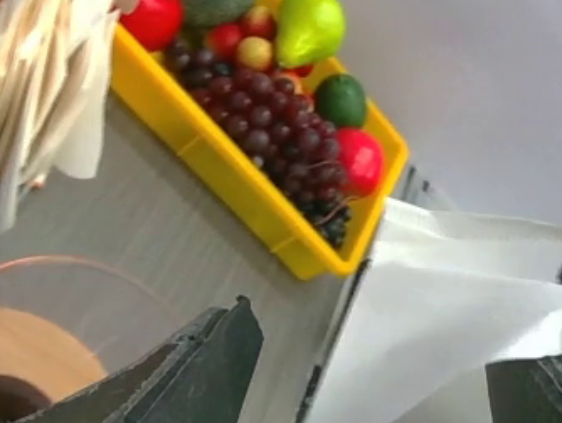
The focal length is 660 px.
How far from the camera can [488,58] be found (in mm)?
762

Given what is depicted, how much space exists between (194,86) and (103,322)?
1.225 ft

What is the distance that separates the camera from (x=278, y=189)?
0.631 metres

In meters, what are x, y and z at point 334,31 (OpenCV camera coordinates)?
(0.053, -0.177, 0.657)

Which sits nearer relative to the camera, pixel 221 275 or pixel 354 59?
pixel 221 275

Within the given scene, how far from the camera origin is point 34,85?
0.421 metres

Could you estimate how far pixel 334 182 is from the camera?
2.048ft

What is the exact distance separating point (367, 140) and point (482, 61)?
0.187 metres

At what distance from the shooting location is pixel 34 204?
0.514 meters

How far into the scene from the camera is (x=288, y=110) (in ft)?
1.941

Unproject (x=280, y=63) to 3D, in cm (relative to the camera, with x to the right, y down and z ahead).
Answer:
(0.1, -14.1, 64.6)

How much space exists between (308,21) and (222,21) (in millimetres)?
84

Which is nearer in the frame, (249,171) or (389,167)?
(249,171)

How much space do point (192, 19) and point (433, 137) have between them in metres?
0.360

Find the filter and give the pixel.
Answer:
[463,317]

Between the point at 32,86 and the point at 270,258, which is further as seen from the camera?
the point at 270,258

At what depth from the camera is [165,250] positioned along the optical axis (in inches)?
22.51

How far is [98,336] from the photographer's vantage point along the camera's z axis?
31.7 centimetres
